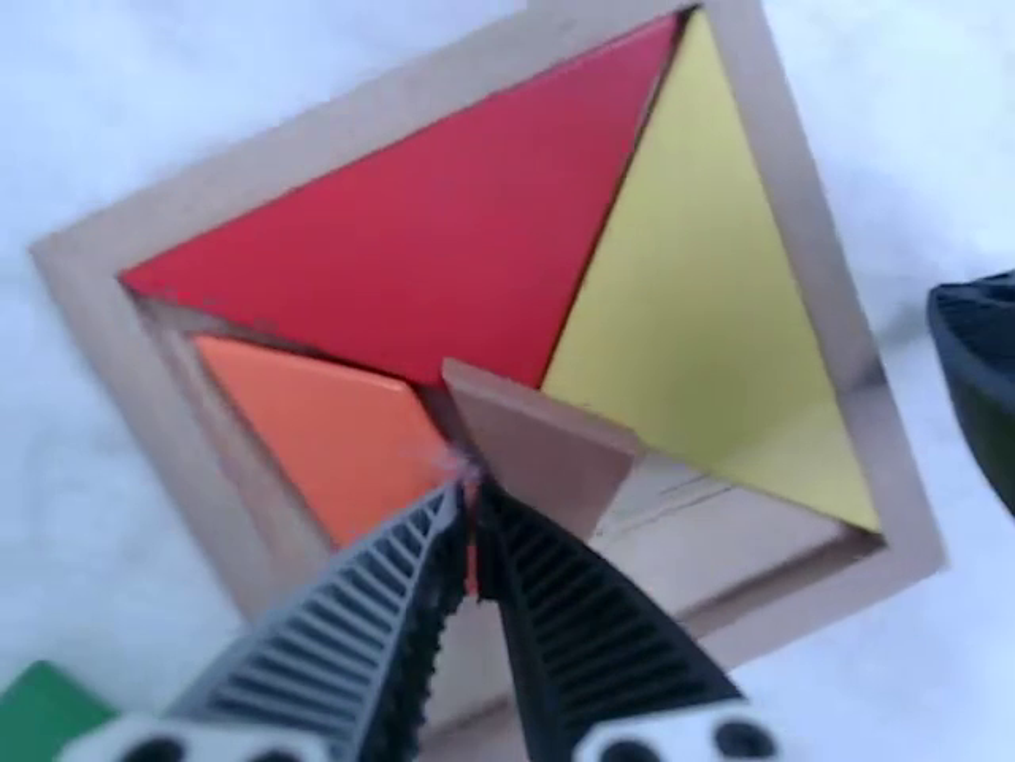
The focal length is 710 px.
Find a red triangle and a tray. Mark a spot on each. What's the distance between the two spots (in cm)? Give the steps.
Red triangle: pixel (427, 238), depth ≈ 11.5 cm
Tray: pixel (81, 270), depth ≈ 11.3 cm
Gap in the image plane ≈ 5.4 cm
Depth gap = 11.5 - 11.3 = 0.2 cm
Total distance = √(gap in the image plane² + depth gap²) = √(5.4² + 0.2²) = 5.4 cm
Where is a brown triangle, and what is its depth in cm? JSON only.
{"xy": [540, 453], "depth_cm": 12.2}
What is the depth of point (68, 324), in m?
0.118
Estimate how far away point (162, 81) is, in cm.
11.4
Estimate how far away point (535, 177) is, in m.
0.114
